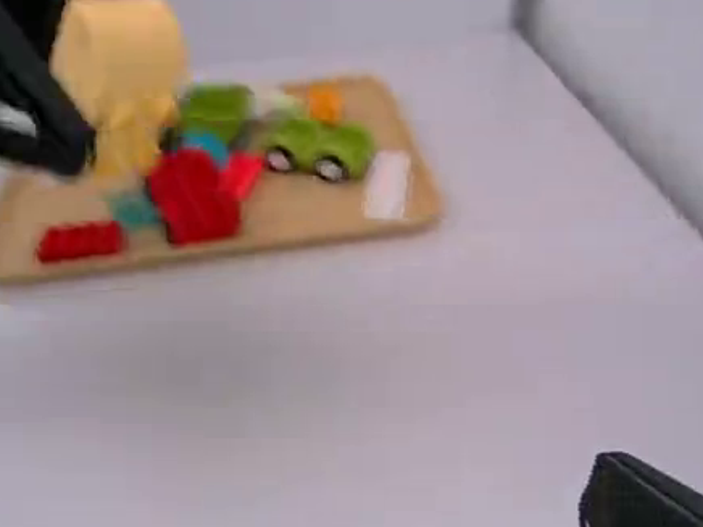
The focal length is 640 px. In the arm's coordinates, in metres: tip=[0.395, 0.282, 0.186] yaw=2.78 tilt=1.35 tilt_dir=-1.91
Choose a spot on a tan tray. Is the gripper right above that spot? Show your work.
Tan tray: at (292, 211)
Spot straight below the gripper: below the picture
Error right in the picture ≈ -0.011 m
Error up in the picture ≈ 0.384 m
Picture right, in the arm's axes = (cos(yaw), sin(yaw)) = (cos(2.78), sin(2.78)) = (-0.935, 0.354)
Picture up, in the arm's axes = (-sin(yaw), cos(yaw)) = (-0.354, -0.935)
Move = error right * picture right + error up * picture up = -0.011 * (-0.935, 0.354) + 0.384 * (-0.354, -0.935) = (-0.126, -0.363) m
New position = tip + move = (0.395, 0.282) + (-0.126, -0.363) = (0.269, -0.081) m
Length of the move = sqrt((-0.126)^2 + (-0.363)^2) = 0.384 m
Lined up (within 0.02 m)? 0.384 >= 0.02, so no
